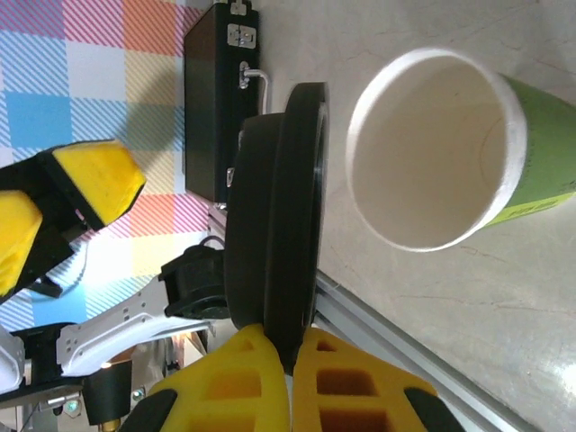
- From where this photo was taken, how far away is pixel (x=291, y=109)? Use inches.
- That's 3.3in.
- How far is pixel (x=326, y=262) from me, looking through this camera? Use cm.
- 40.2cm, roughly.
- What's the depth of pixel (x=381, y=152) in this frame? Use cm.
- Somewhere near 19.1cm.
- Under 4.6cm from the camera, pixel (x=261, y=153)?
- nope
